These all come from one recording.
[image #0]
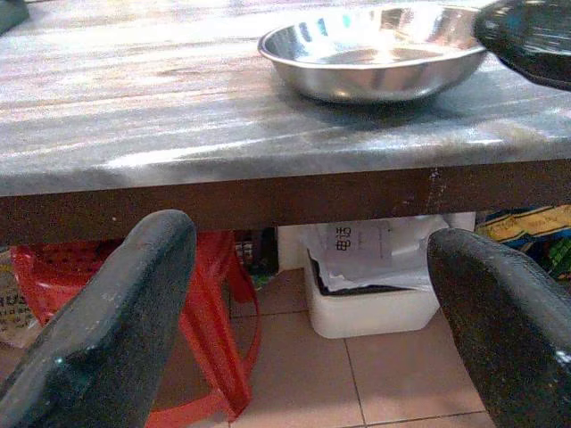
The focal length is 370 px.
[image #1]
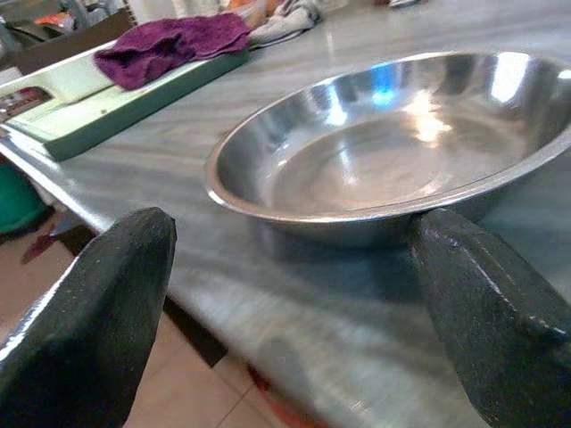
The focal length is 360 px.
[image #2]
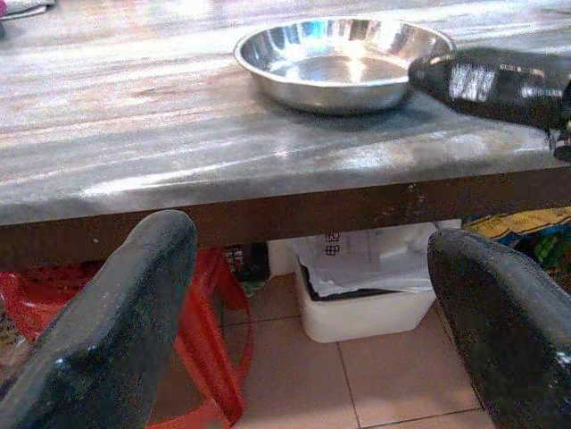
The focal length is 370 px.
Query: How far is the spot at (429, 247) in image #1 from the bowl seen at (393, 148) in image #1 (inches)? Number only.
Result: 4.2
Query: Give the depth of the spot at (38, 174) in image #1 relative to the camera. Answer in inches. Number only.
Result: 14.9
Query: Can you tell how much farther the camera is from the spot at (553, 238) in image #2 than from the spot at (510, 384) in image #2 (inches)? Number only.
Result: 31.6
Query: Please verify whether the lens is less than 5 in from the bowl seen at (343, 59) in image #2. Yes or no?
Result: no
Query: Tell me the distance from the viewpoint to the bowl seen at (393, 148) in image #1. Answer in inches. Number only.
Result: 7.2
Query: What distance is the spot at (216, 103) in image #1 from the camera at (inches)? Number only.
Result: 15.0
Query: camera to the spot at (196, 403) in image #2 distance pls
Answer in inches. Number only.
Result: 26.1
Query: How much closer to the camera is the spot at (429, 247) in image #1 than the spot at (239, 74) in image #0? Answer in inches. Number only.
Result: 7.4
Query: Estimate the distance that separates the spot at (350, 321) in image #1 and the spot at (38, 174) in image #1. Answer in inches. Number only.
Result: 15.4
